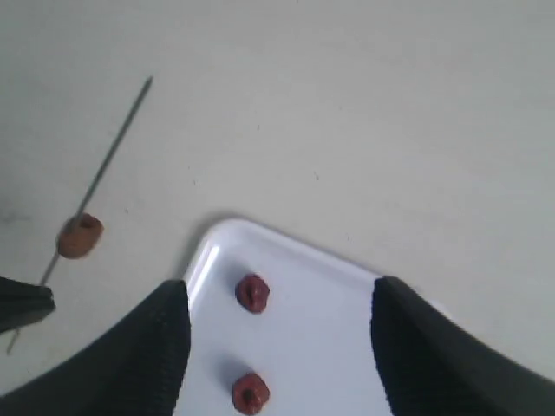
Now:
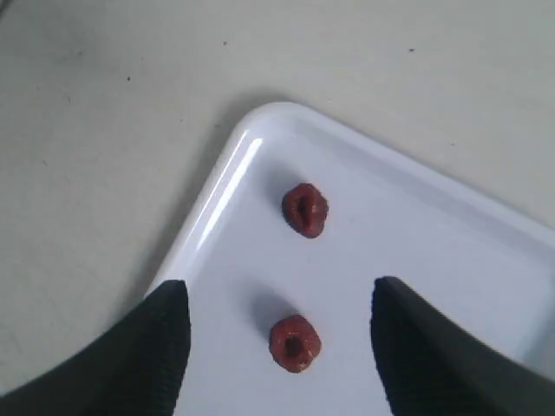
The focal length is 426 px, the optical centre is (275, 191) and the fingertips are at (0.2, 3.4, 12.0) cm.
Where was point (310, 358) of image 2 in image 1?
[261, 404]
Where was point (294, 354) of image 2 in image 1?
[249, 402]
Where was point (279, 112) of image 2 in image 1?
[233, 226]
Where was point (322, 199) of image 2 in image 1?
[262, 285]
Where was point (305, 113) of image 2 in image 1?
[249, 225]
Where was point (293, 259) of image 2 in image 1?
[246, 331]
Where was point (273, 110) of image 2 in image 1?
[228, 225]
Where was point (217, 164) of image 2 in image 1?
[190, 265]
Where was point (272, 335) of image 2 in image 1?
[234, 390]
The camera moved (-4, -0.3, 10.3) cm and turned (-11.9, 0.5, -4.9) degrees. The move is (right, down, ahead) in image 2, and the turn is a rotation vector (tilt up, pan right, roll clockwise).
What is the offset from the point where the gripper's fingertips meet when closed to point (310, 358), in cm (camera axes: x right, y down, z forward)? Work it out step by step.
Same point in image 1: (261, 404)
Lens distortion: small
Corrected for the turn = (261, 404) rotated by (11.9, -0.5, 4.9) degrees = (245, 301)
Shift in x = 245 - 310 = -65 px
Pixels from centre = 245 - 275 = -30 px
Depth = (focal length * move right - pixels from centre * move ahead) / shift = (426 * (-4) - (-30) * 10.3) / (-65) = (-1704 - (-309)) / (-65) = -1395 / (-65) = 21.5 cm
Right of the camera = (x - centre x) * depth / focal length = (310 - 275) * 21.5 / 426 = 1.8 cm
Down from the camera = (y - centre y) * depth / focal length = (358 - 191) * 21.5 / 426 = 8.4 cm
From the fingertips = (right, down, depth) - fingertips = (1.8, 8.4, 21.5) - (0.2, 3.4, 12.0) = (1.6, 5.0, 9.5) cm
Between the fingers? no
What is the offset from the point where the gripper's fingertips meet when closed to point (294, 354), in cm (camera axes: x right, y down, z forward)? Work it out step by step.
Same point in image 1: (249, 402)
Lens distortion: small
Corrected for the turn = (249, 402) rotated by (11.9, -0.5, 4.9) degrees = (234, 298)
Shift in x = 234 - 294 = -60 px
Pixels from centre = 234 - 275 = -41 px
Depth = (focal length * move right - pixels from centre * move ahead) / shift = (426 * (-4) - (-41) * 10.3) / (-60) = (-1704 - (-422.3)) / (-60) = -1281.7 / (-60) = 21.4 cm
Right of the camera = (x - centre x) * depth / focal length = (294 - 275) * 21.4 / 426 = 1.0 cm
Down from the camera = (y - centre y) * depth / focal length = (354 - 191) * 21.4 / 426 = 8.2 cm
From the fingertips = (right, down, depth) - fingertips = (1.0, 8.2, 21.4) - (0.2, 3.4, 12.0) = (0.8, 4.8, 9.4) cm
Between the fingers? no
